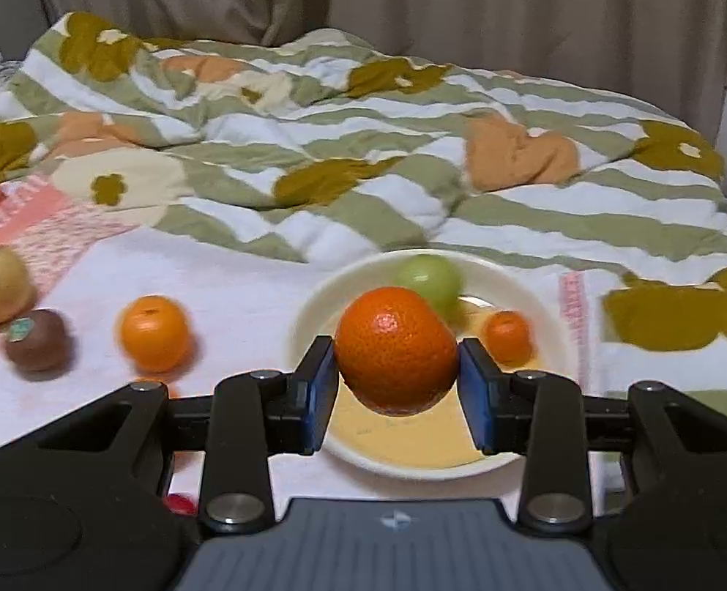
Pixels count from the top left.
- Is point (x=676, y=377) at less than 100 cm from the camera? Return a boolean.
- true
